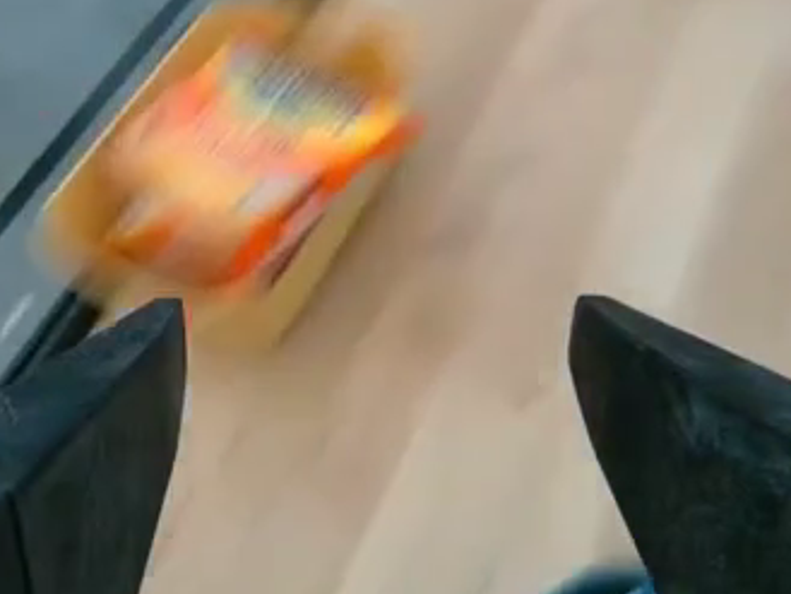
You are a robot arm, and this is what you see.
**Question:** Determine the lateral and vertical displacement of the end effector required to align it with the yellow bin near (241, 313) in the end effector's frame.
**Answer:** left 1.9 in, then down 5.1 in

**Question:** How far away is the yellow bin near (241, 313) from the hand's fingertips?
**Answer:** 11.5 in

